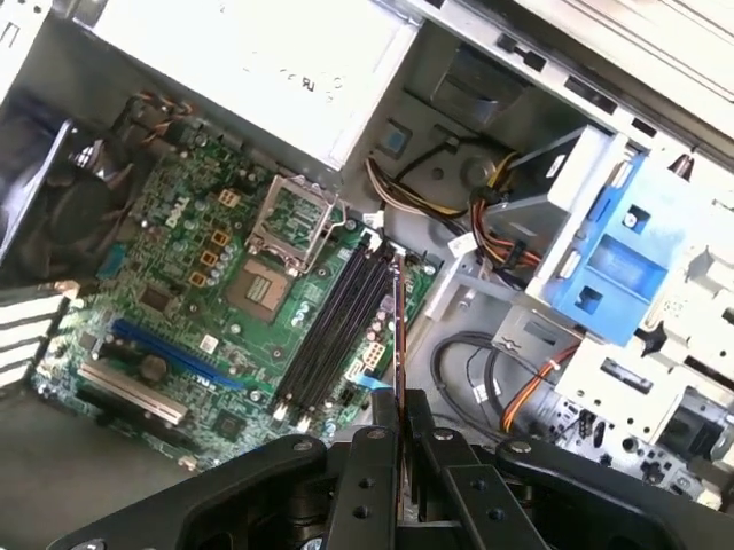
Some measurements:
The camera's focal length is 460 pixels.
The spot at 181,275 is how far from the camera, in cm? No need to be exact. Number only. 36
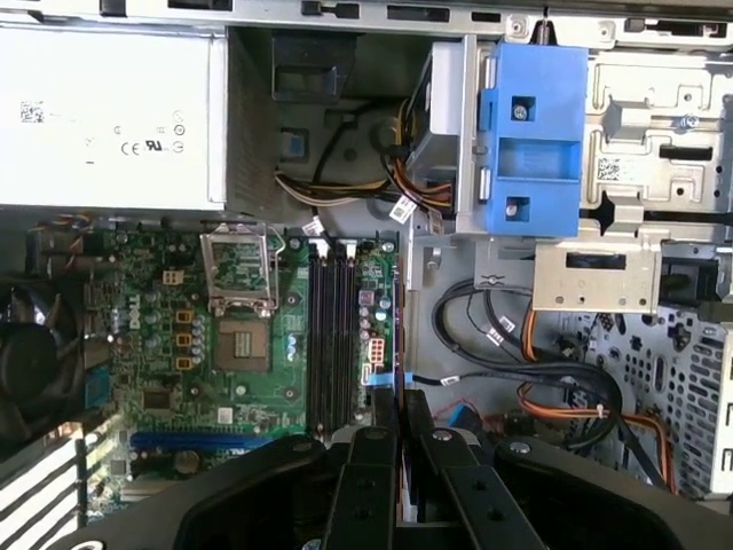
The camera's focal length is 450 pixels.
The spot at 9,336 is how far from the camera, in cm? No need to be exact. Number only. 24
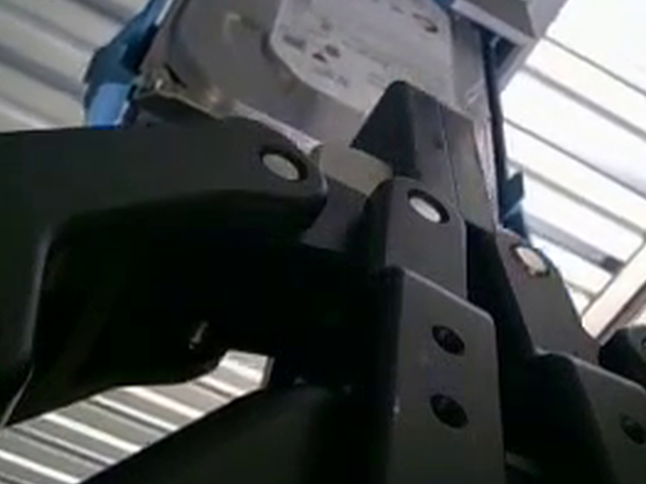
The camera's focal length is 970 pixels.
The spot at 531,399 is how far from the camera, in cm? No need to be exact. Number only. 10
